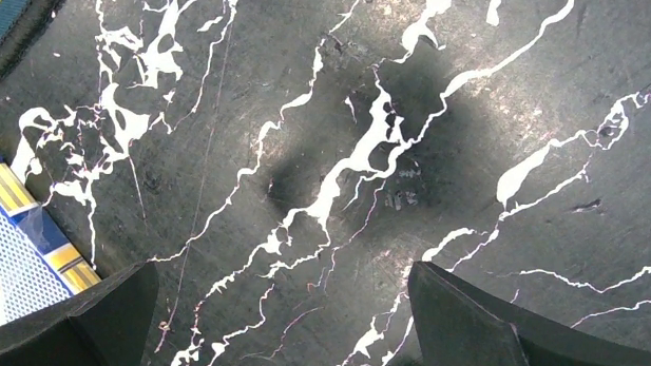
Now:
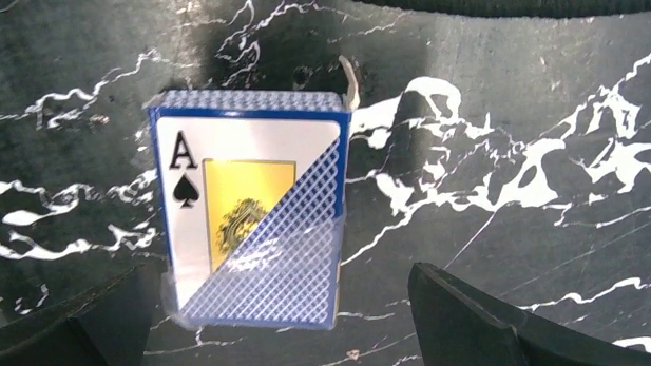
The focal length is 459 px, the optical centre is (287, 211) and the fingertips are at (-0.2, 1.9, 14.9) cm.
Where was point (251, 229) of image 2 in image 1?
out of view
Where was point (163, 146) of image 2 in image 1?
out of view
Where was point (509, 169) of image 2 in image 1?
[106, 124]
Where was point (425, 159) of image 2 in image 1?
[65, 158]
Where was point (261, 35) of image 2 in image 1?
out of view
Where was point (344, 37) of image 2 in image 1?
out of view
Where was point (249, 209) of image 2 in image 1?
out of view
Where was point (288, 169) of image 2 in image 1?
out of view
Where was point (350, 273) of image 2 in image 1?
[102, 264]
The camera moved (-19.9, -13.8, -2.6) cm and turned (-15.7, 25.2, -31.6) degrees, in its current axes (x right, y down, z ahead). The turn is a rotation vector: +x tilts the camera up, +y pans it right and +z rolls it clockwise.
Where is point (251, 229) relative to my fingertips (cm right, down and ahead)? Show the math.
Match in image 1: out of view, so can't triangulate
Depth ≈ 16.6 cm
Right of the camera = (x - centre x) × depth / focal length = (251 - 287) × 16.6 / 459 = -1.3 cm
Down from the camera = (y - centre y) × depth / focal length = (229 - 211) × 16.6 / 459 = 0.7 cm
From the fingertips = (right, down, depth) - fingertips = (-1.3, 0.7, 16.6) - (-0.2, 1.9, 14.9) = (-1.1, -1.2, 1.7) cm
Between the fingers? no
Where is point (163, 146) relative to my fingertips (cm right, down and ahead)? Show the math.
Match in image 1: out of view, so can't triangulate
Depth ≈ 15.2 cm
Right of the camera = (x - centre x) × depth / focal length = (163 - 287) × 15.2 / 459 = -4.1 cm
Down from the camera = (y - centre y) × depth / focal length = (146 - 211) × 15.2 / 459 = -2.2 cm
From the fingertips = (right, down, depth) - fingertips = (-4.1, -2.2, 15.2) - (-0.2, 1.9, 14.9) = (-3.9, -4.1, 0.3) cm
Between the fingers? no
